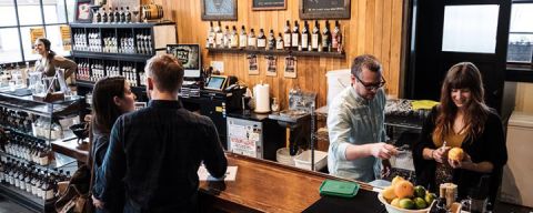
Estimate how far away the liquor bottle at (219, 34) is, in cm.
544.1
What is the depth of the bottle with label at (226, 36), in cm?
537.1
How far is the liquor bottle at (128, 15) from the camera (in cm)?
600.0
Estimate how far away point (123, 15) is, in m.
6.08
